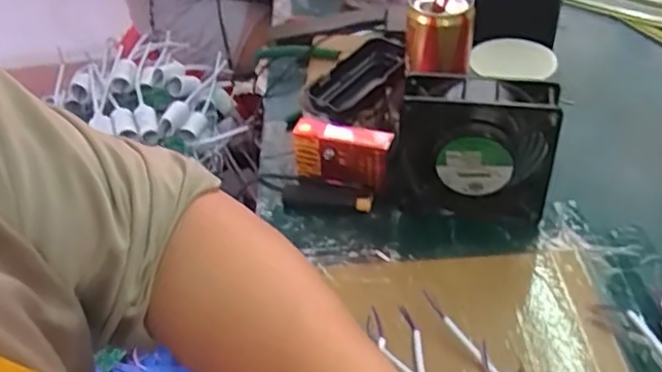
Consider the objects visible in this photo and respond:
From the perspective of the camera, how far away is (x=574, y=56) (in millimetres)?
780

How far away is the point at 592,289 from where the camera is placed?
1.589 feet

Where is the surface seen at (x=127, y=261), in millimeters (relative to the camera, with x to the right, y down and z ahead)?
(-110, 41, 350)

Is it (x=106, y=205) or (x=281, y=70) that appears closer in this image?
(x=106, y=205)

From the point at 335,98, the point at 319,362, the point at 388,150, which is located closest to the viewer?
the point at 319,362

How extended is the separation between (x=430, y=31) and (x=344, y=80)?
121 millimetres

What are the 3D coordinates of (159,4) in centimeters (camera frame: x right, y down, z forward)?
(-32.6, -34.5, 122.6)

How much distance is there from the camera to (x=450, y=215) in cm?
56.1

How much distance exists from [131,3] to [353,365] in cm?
116.8

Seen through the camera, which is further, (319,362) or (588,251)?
(588,251)

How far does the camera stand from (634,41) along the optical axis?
0.75 metres

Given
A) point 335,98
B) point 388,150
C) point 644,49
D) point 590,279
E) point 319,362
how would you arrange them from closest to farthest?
point 319,362
point 590,279
point 388,150
point 335,98
point 644,49

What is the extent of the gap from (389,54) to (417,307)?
0.892 ft

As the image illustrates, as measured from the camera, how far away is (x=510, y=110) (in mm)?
474

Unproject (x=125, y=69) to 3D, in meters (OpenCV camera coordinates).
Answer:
(-0.277, -0.158, 0.871)

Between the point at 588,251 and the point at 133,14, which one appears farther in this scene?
the point at 133,14

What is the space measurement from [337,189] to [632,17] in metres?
0.45

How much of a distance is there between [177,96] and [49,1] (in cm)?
40.2

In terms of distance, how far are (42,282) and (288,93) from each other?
0.44 metres

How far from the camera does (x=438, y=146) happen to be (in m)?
0.51

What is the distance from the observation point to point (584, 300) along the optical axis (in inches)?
18.78

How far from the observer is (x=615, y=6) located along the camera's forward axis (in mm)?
782

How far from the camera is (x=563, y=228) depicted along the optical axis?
52.8cm
